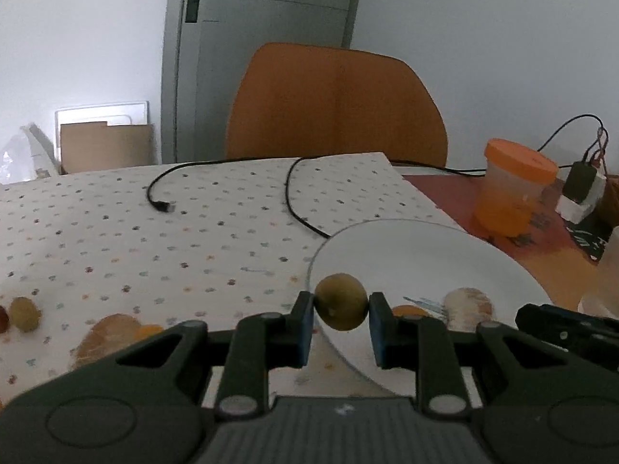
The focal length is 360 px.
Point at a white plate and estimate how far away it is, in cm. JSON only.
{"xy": [417, 260], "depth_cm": 33.2}
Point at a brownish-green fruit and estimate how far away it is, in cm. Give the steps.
Position in the image: (340, 295)
Edge pixels: (339, 273), (343, 330)
Size in the image = sqrt((343 - 339)**2 + (330 - 273)**2) = 57 px
Real size ~ 2.4 cm
Depth = focal length * real size / size in the image = 360 * 2.4 / 57 = 15.2 cm
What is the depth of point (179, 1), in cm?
121.1
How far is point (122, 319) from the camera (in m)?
0.21
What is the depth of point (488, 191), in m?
0.45
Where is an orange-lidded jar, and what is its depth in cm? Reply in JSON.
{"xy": [519, 171], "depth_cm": 39.7}
